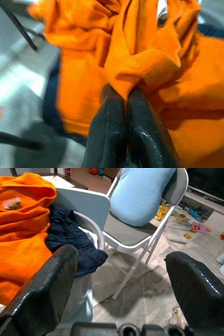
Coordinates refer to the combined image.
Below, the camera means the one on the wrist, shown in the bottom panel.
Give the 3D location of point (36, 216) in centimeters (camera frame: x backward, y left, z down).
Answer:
(-29.3, 15.5, -7.0)

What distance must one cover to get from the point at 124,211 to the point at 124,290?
0.526 meters

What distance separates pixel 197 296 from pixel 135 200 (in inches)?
30.56

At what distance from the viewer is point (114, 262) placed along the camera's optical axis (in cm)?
114.9

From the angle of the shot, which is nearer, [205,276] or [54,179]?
[205,276]

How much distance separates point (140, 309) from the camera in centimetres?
90.7

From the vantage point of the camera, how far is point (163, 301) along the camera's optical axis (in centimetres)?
98.4

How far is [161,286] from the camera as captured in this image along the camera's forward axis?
3.504ft

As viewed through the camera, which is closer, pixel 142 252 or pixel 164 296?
pixel 142 252

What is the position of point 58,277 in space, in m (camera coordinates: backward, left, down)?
(-0.068, 0.025, 0.013)

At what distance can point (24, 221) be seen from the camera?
10.69 inches

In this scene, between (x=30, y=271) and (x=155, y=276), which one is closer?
(x=30, y=271)

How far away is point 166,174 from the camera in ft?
2.315

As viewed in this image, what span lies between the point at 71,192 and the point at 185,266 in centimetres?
49.2

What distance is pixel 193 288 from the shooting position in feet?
0.240

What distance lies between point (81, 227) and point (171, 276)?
42.1 centimetres

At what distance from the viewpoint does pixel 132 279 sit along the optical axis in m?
1.065
